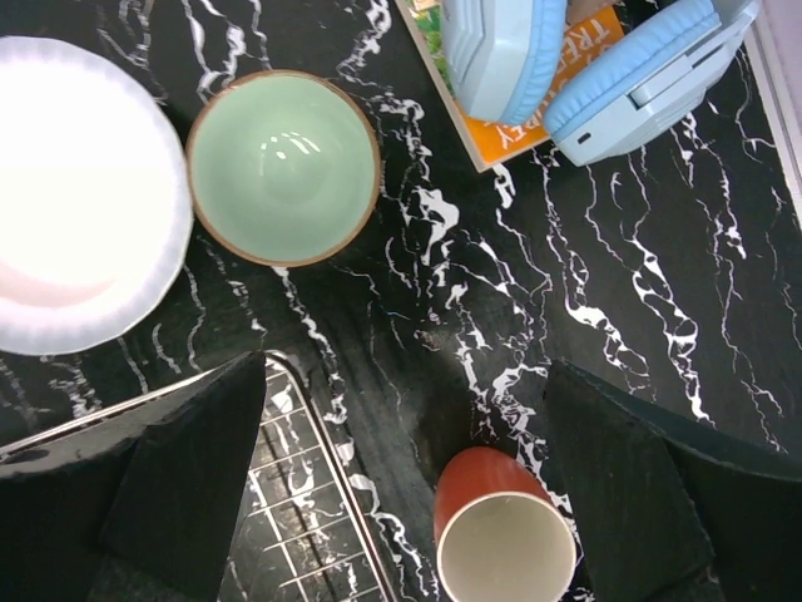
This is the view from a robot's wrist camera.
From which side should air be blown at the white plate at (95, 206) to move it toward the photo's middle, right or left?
left
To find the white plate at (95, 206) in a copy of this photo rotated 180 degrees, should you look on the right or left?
right
